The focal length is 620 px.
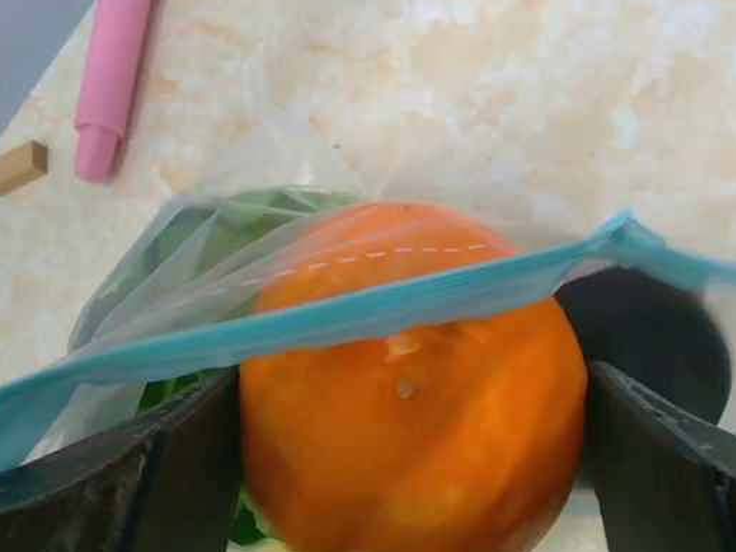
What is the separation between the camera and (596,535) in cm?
25.4

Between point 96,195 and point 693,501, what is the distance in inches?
18.12

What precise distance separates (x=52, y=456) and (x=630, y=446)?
0.315ft

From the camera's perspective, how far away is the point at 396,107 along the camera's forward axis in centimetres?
37.3

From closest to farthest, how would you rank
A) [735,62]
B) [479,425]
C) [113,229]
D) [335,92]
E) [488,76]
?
[479,425] < [735,62] < [488,76] < [335,92] < [113,229]

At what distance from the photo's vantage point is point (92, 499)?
8.0 cm

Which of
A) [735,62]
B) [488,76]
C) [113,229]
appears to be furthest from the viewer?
[113,229]

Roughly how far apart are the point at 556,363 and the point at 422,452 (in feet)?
0.110

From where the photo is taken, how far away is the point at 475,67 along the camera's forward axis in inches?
14.06

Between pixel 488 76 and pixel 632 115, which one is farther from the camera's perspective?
pixel 488 76

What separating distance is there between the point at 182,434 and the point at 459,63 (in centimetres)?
30.9

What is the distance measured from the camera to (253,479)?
131 mm

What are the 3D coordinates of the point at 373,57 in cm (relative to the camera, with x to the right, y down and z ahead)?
(0.5, -13.7, 39.4)

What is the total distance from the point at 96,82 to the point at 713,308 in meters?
0.423

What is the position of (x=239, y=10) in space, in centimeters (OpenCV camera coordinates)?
(-9.1, -19.2, 46.3)

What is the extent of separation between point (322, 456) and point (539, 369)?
0.151 ft

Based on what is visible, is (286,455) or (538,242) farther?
(538,242)

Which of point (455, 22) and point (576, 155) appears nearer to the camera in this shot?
point (576, 155)

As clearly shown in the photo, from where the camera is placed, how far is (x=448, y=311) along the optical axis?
4.61 inches

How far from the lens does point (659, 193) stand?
287mm

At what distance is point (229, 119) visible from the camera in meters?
0.432

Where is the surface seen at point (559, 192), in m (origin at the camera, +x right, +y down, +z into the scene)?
(0.099, -0.043, 0.310)

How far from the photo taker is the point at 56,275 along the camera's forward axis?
0.457 metres
